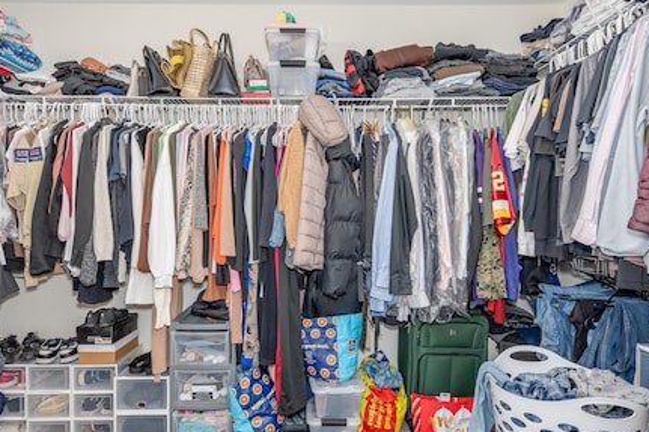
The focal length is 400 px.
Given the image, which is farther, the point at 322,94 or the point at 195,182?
the point at 322,94

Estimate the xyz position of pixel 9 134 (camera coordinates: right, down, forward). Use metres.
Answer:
(-1.73, -0.45, 2.16)

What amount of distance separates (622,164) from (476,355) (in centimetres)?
139

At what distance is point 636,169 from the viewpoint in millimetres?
1386

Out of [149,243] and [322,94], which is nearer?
[149,243]

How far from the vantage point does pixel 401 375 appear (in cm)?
256

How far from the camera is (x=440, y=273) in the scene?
2118 millimetres

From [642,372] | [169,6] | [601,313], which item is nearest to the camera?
[642,372]

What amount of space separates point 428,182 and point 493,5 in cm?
157

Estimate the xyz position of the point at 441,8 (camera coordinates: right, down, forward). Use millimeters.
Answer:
(799, -1425, 2818)

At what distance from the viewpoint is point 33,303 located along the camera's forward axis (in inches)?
103

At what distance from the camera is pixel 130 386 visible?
7.32 ft

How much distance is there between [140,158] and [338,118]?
104 centimetres

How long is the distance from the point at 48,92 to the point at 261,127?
129cm

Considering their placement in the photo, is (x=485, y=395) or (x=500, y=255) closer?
(x=485, y=395)

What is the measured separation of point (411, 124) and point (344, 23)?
38.9 inches

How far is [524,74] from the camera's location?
2459 mm

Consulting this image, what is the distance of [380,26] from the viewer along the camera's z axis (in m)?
2.79

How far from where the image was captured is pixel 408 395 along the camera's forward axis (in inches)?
96.0

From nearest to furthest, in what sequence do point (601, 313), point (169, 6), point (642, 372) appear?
point (642, 372), point (601, 313), point (169, 6)

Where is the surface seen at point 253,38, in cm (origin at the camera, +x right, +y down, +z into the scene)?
(-49, -121, 273)

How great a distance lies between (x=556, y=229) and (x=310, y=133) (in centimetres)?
123

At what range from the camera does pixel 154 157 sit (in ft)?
6.81
